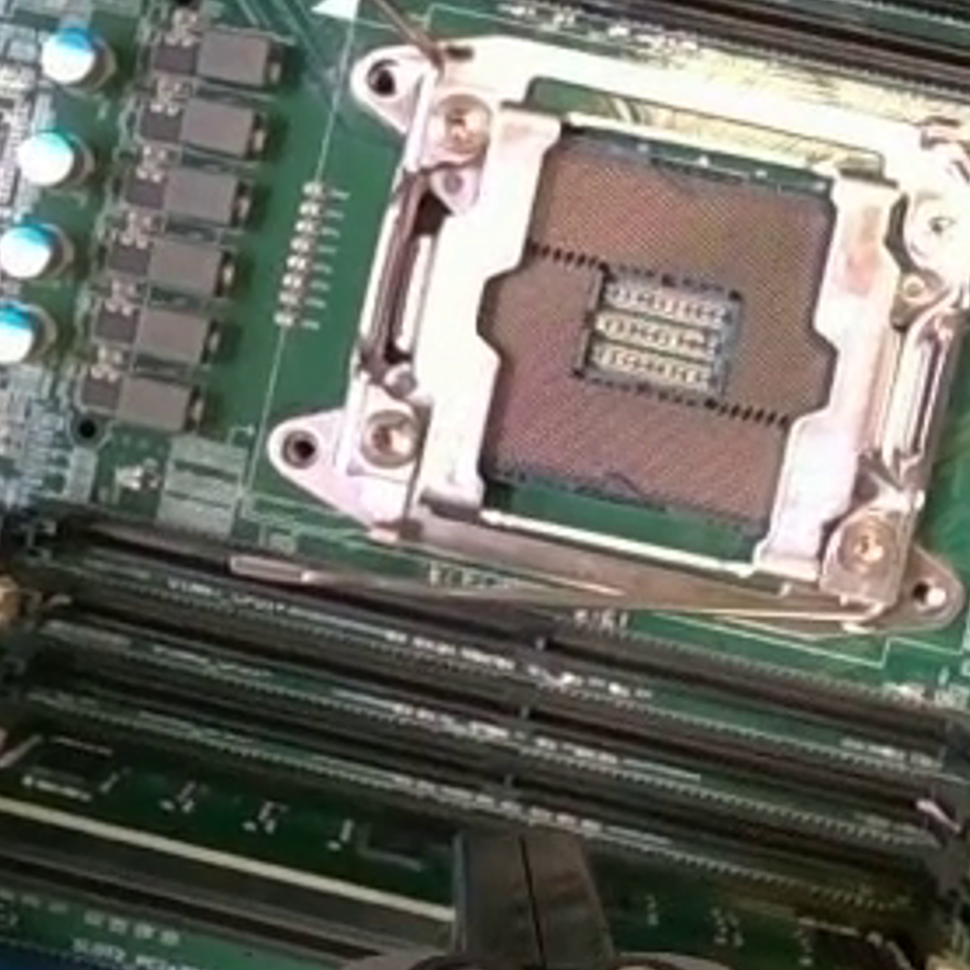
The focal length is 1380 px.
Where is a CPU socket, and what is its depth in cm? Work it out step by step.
Pixel: (667, 320)
Edge pixels: (372, 275), (942, 403)
Span in pixels = sqrt((942 - 372)**2 + (403 - 275)**2) = 584 px
Physical span ~ 8.3 cm
Depth = focal length * physical span / span in pixels = 1380 * 8.3 / 584 = 19.6 cm
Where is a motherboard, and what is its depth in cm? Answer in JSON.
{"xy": [782, 327], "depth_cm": 20.0}
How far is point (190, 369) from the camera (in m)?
0.207
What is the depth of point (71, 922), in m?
0.208
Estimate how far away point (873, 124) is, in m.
0.199
